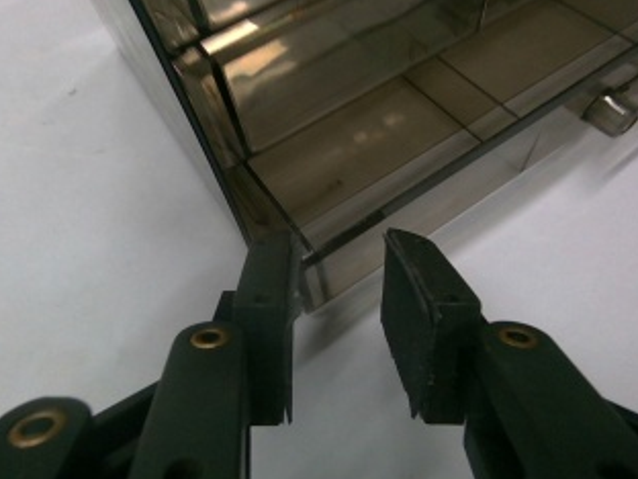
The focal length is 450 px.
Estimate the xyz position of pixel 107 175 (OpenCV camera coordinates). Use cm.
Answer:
(-7.8, -2.4, 15.9)

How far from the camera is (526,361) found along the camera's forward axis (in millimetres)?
64

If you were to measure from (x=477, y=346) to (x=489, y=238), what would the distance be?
7.3 centimetres

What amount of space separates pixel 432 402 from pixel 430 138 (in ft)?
0.329

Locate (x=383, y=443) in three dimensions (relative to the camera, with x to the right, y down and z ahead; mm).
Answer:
(16, 51, 112)

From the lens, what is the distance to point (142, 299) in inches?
5.31

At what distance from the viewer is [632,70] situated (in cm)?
13.0

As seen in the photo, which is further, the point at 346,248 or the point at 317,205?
the point at 317,205

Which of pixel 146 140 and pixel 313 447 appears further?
pixel 146 140

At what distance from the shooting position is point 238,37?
0.268 feet

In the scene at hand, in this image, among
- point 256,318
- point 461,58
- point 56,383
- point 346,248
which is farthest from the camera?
point 461,58

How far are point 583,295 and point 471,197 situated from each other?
41mm

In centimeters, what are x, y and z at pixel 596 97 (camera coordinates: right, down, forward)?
(7.9, -4.1, 13.0)

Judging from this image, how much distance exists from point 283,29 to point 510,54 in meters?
0.112

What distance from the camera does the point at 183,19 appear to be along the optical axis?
0.073 meters

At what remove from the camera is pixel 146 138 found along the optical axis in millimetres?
166

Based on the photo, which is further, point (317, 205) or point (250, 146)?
point (317, 205)

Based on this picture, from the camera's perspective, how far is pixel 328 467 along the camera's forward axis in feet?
0.362

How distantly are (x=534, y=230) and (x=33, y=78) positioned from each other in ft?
0.689

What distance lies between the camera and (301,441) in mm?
113

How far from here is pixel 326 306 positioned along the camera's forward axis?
130 millimetres

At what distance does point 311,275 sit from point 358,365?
4.0 cm

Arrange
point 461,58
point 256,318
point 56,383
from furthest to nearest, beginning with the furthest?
1. point 461,58
2. point 56,383
3. point 256,318
